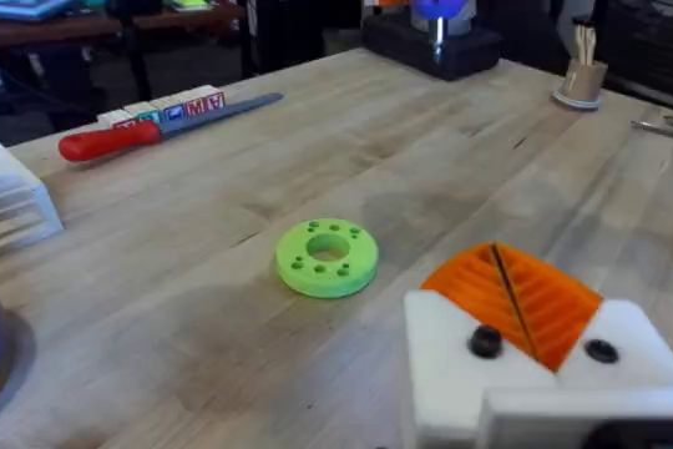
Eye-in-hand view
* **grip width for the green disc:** 8.7 centimetres
